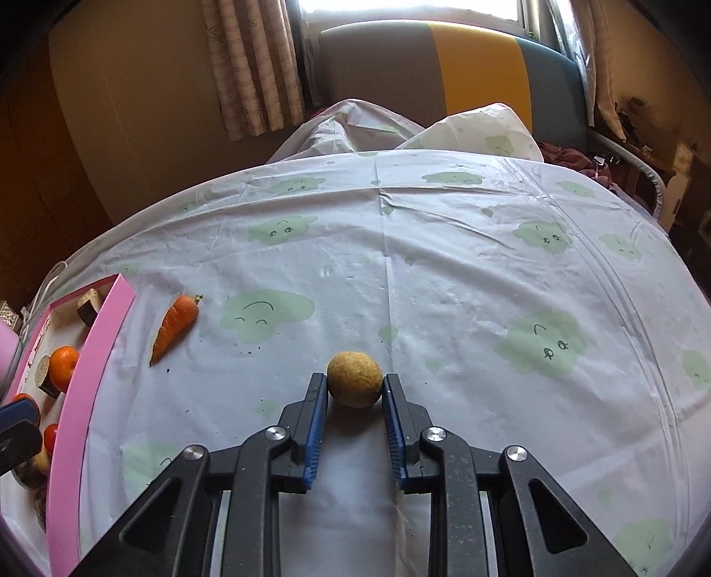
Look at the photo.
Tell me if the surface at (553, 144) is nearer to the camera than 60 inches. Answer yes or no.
yes
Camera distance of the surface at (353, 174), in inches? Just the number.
11.3
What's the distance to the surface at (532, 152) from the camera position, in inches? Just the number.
14.9
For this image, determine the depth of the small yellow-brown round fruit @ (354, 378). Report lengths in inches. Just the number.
4.3
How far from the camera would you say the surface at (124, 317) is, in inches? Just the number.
7.5
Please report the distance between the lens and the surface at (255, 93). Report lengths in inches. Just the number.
26.3
